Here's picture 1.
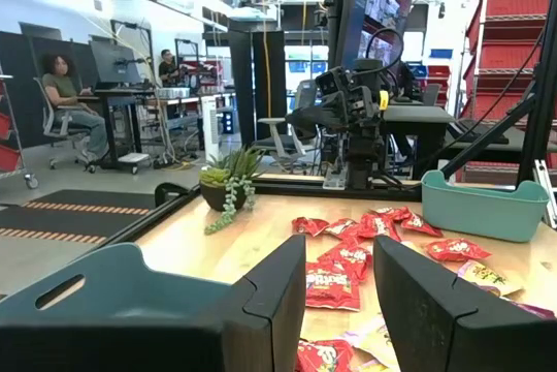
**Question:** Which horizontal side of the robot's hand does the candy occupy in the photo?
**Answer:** Right

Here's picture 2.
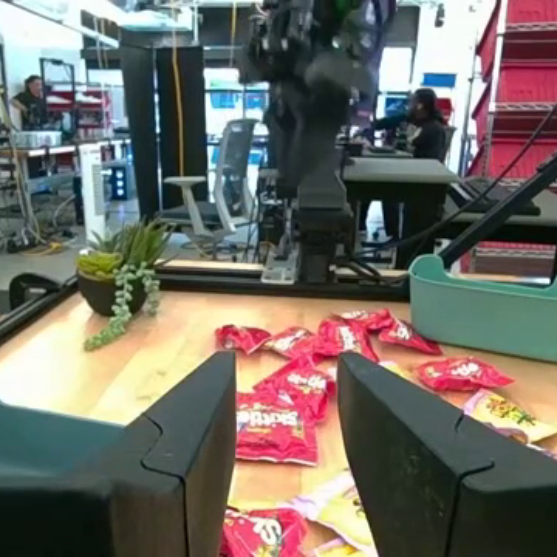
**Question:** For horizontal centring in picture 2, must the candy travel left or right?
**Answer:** Left

